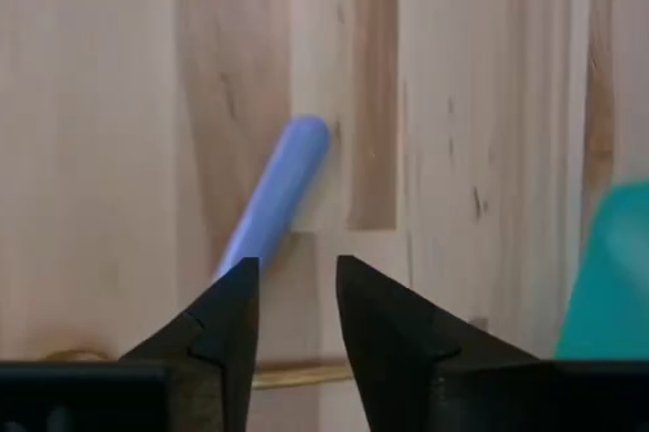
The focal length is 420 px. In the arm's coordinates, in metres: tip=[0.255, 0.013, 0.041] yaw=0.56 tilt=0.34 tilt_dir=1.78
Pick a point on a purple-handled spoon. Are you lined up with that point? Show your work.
Purple-handled spoon: pixel (273, 206)
Where the gripper would land: (276, 250)
Gap right in the picture: about -0.002 m
Gap up in the picture: about 0.017 m
Picture right, in the arm's axes = (cos(yaw), sin(yaw)) = (cos(0.56), sin(0.56)) = (0.847, 0.531)
Picture up, in the arm's axes = (-sin(yaw), cos(yaw)) = (-0.531, 0.847)
Move = gap right * picture right + gap up * picture up = -0.002 * (0.847, 0.531) + 0.017 * (-0.531, 0.847) = (-0.011, 0.013) m
Goal = tip + move = (0.255, 0.013) + (-0.011, 0.013) = (0.244, 0.026) m
Distance to move = sqrt((-0.011)^2 + 0.013^2) = 0.017 m
Lined up (within 0.02 m)? 0.017 < 0.02, so yes
